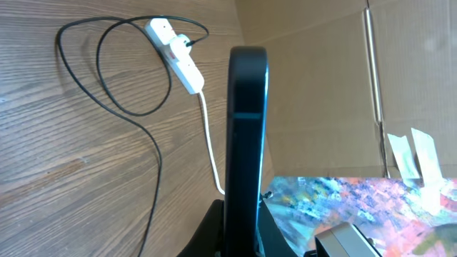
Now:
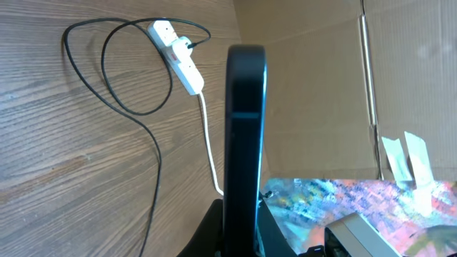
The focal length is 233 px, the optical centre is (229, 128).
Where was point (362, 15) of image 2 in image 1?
[366, 8]
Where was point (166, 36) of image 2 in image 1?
[164, 34]
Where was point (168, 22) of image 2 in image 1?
[165, 20]
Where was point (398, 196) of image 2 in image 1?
[404, 194]
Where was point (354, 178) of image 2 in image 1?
[359, 176]
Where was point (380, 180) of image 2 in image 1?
[386, 178]
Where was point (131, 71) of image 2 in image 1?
[127, 70]
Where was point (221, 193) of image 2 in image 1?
[223, 193]
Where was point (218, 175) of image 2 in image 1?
[220, 175]
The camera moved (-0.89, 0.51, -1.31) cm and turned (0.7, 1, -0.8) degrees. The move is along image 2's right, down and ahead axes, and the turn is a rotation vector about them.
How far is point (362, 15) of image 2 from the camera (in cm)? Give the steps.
Same point in image 1: (366, 8)
Lens distortion: small
With the camera's turn undone = (366, 8) rotated by (-0.7, -1, 0.8) degrees = (361, 15)
Disparity in x = 361 − 362 = -1 px, too small to triangulate
Depth ≈ 77.3 cm
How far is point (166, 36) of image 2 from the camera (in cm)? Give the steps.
Same point in image 1: (164, 34)
Lens distortion: small
With the camera's turn undone = (164, 34) rotated by (-0.7, -1, 0.8) degrees = (161, 36)
Disparity in x = 161 − 166 = -5 px, too small to triangulate
Depth ≈ 55.3 cm
